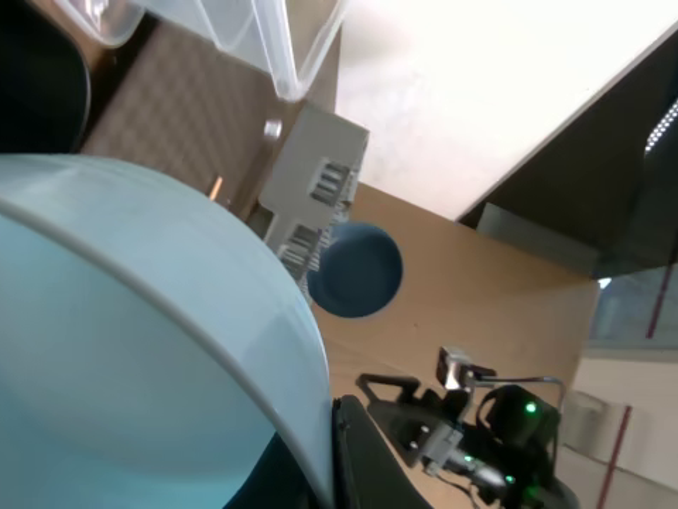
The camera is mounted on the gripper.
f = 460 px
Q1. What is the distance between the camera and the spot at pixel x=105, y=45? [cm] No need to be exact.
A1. Its depth is about 21 centimeters.

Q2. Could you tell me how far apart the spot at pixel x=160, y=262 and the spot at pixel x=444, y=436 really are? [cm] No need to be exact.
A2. Looks like 49 centimeters.

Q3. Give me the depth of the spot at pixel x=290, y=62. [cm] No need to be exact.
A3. 16 centimeters.

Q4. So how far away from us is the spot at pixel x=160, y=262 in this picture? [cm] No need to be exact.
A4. Roughly 6 centimeters.

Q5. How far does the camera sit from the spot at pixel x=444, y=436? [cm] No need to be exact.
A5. Somewhere near 49 centimeters.

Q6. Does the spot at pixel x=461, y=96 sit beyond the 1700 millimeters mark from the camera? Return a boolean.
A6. False

